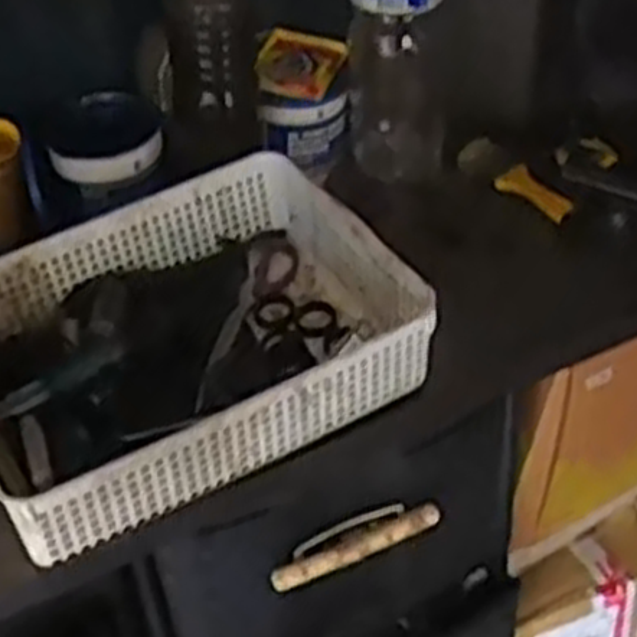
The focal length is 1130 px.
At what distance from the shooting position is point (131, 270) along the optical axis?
3.090 ft

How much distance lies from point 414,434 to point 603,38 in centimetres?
49.0

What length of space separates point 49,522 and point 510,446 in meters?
0.409

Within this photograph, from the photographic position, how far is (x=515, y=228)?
3.336ft

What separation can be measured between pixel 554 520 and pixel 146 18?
0.622 metres

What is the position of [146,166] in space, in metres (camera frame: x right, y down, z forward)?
(-0.148, -0.131, 0.961)

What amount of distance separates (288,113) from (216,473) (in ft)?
1.233

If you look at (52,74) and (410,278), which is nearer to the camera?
(410,278)

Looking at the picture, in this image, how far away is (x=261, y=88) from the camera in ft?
3.231

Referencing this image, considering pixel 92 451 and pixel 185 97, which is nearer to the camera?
pixel 92 451

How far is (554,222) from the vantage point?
1.000m

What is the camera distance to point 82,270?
3.020 feet

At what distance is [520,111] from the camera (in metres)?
1.052

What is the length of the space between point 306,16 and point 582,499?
55.1 centimetres

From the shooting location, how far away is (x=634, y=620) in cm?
125.3

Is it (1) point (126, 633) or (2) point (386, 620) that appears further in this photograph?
(2) point (386, 620)

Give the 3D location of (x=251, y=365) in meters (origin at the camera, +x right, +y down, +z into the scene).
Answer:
(-0.051, 0.035, 0.861)

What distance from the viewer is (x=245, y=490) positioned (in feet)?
2.709

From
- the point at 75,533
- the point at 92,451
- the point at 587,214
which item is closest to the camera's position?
the point at 75,533

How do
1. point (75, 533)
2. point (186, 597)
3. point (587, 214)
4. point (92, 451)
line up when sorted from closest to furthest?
point (75, 533) < point (92, 451) < point (186, 597) < point (587, 214)

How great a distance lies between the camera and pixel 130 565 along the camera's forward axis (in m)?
0.815

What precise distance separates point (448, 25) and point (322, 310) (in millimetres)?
303

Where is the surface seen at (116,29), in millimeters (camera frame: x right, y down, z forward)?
(-180, -256, 978)
